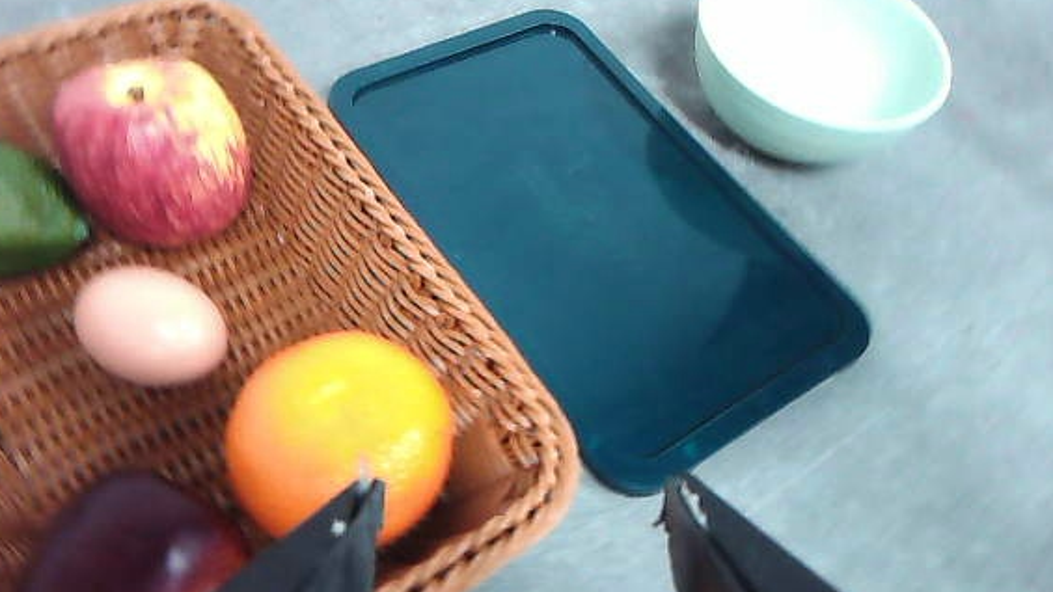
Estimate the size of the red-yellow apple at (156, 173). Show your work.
Physical size ≈ 7.6 cm
Opposite edges: (136, 60), (170, 245)
Apparent size = √((170 − 136)² + (245 − 60)²) = 188 px
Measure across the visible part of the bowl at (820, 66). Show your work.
Physical size ≈ 14.0 cm
Opposite edges: (696, 48), (948, 71)
Apparent size = √((948 − 696)² + (71 − 48)²) = 253 px
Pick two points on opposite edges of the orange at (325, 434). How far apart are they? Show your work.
Physical size ≈ 7.3 cm
Opposite edges: (228, 426), (449, 445)
Apparent size = √((449 − 228)² + (445 − 426)²) = 222 px
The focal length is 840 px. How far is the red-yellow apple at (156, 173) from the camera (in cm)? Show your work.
Distance = focal length × physical size ÷ apparent size = 840 × 7.6 ÷ 188 = 34.0 cm
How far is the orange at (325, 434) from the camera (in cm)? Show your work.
Distance = focal length × physical size ÷ apparent size = 840 × 7.3 ÷ 222 = 27.6 cm
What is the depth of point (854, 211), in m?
0.465
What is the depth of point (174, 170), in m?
0.326
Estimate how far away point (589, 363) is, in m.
0.381
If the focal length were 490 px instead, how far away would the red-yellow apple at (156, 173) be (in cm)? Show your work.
Distance = focal length × physical size ÷ apparent size = 490 × 7.6 ÷ 188 = 19.8 cm
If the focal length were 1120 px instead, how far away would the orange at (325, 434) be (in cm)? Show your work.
Distance = focal length × physical size ÷ apparent size = 1120 × 7.3 ÷ 222 = 36.8 cm
